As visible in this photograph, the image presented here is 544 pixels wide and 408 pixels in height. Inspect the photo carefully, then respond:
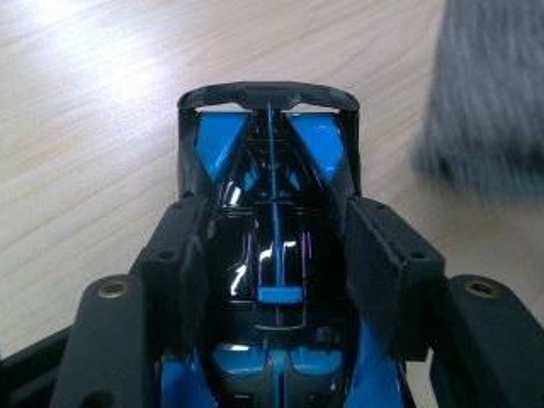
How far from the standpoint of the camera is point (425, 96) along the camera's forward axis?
20.6cm

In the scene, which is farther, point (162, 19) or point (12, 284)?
point (162, 19)

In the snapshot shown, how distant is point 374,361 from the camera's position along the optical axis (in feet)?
0.27

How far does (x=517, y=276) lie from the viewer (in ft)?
0.48

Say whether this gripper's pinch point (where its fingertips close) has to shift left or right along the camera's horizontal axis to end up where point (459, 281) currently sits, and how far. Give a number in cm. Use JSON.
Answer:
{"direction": "right", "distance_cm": 3.5}

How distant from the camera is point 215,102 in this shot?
128 mm

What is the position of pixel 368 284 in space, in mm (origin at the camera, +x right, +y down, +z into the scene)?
(21, 18, 83)

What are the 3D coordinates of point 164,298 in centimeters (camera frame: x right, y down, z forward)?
(-2.1, 1.8, 6.9)

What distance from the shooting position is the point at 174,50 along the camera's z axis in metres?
0.21

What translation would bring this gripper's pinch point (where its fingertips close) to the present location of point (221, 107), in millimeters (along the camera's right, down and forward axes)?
(-18, -42, 19)

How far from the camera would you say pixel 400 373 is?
8.3 cm

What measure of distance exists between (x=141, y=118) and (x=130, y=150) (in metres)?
0.02

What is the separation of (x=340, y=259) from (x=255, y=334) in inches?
1.11

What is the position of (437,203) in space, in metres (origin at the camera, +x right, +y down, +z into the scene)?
(0.070, 0.000, 0.163)

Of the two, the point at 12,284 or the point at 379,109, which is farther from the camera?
the point at 379,109

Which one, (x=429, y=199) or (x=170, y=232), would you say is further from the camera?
(x=429, y=199)

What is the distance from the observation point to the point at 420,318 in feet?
0.24

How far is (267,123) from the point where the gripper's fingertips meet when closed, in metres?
0.04

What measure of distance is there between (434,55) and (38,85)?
0.744ft

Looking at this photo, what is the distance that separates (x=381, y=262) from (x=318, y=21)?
0.21 meters

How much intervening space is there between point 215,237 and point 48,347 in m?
0.04

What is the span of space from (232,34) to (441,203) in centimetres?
15.4

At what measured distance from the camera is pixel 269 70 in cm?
20.7

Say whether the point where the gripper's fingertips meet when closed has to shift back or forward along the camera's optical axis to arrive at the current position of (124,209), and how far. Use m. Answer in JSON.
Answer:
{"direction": "forward", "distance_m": 0.031}

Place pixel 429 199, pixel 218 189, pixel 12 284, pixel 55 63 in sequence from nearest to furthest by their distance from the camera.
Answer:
1. pixel 218 189
2. pixel 12 284
3. pixel 429 199
4. pixel 55 63

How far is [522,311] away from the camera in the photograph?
64mm

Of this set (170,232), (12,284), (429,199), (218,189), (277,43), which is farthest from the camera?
(277,43)
